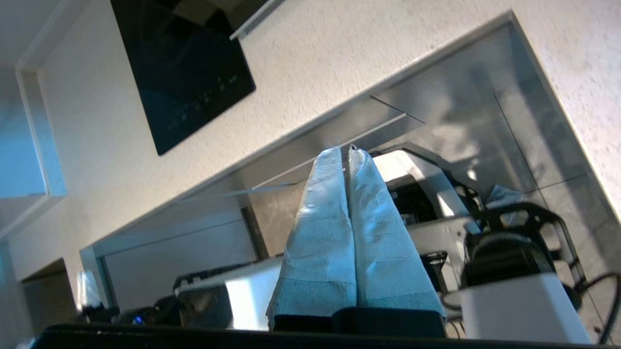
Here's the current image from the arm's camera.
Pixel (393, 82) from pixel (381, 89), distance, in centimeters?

2.1

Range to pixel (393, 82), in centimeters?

46.1

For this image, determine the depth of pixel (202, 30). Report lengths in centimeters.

62.1

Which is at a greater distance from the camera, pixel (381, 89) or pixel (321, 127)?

pixel (321, 127)

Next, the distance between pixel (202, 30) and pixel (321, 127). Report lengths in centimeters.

32.1

